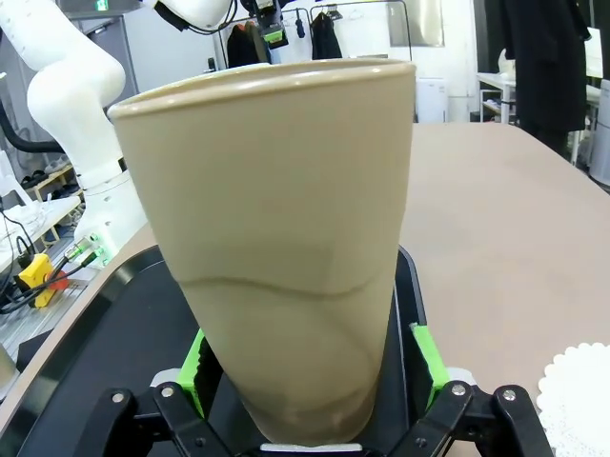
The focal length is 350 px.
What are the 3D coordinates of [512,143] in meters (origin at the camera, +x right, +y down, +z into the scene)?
(0.331, -0.155, 0.485)

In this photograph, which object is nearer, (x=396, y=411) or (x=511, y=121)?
(x=396, y=411)

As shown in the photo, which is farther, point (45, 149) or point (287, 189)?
point (45, 149)

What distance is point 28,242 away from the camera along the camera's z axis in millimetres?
645

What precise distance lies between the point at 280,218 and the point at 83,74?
561mm

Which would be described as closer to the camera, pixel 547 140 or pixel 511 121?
pixel 547 140

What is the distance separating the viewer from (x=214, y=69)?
128.60 inches

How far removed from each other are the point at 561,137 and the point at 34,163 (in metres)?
4.004

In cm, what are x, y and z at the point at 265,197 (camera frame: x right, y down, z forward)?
(-0.8, -0.7, 6.3)

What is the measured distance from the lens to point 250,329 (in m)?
0.085

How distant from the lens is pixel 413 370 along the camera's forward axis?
121 millimetres

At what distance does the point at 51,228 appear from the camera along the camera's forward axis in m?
0.802

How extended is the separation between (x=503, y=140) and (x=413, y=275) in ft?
1.381

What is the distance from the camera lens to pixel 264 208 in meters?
0.064

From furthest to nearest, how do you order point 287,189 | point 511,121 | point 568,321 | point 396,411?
point 511,121 > point 568,321 > point 396,411 > point 287,189

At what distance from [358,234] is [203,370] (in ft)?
0.257

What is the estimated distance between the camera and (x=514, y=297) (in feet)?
0.700

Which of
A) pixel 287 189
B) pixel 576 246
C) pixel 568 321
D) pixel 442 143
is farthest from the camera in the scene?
pixel 442 143

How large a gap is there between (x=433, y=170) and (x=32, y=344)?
65.6 centimetres

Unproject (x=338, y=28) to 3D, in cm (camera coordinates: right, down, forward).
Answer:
(30.3, -218.2, 313.8)

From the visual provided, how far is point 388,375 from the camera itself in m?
0.179

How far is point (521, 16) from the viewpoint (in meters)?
1.303

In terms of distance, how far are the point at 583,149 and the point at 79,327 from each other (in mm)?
3405
